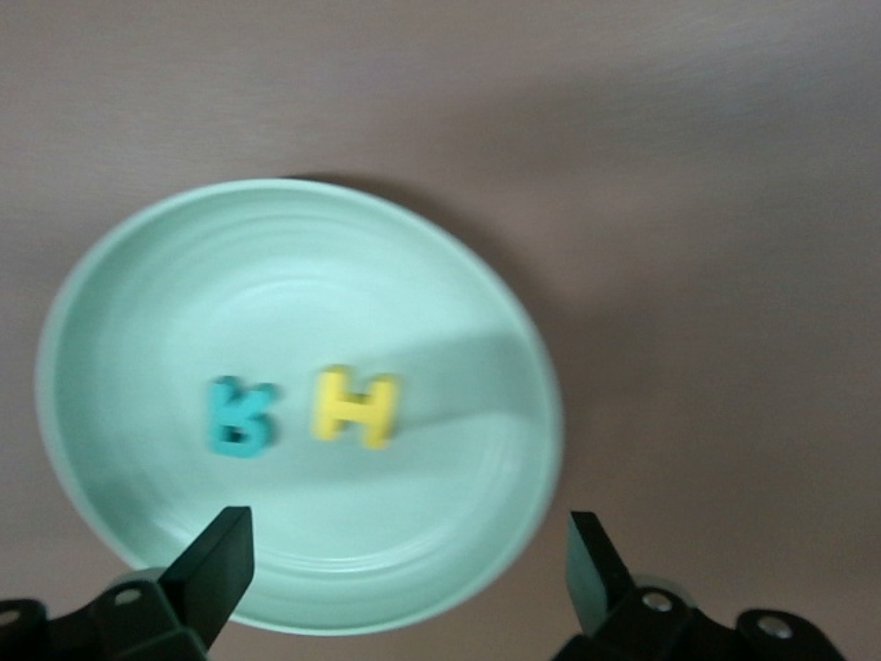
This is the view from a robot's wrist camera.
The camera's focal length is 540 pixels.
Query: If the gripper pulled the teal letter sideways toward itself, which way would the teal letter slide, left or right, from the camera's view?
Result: Right.
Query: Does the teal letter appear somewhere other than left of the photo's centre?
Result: No.
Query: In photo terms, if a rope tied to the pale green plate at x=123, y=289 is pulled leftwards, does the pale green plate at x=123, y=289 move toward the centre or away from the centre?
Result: Away from the centre.
